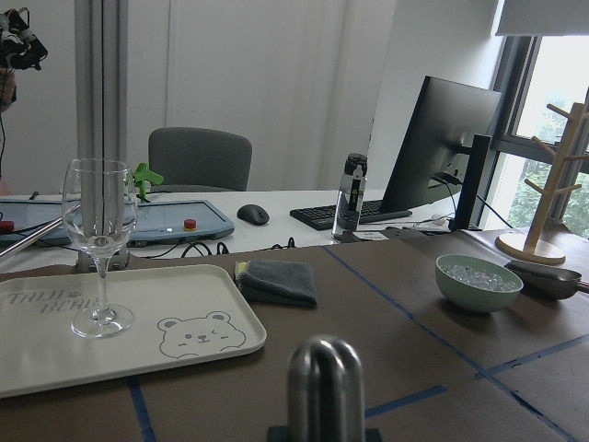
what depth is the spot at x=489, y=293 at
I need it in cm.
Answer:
63.3 cm.
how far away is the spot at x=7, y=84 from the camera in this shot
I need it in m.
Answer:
1.191 m.
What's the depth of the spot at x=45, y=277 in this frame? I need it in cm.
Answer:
57.7 cm.
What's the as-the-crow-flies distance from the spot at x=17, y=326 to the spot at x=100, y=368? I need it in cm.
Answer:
13.1 cm.
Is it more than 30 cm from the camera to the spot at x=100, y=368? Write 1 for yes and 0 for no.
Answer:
1
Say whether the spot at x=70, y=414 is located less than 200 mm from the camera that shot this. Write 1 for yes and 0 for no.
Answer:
0
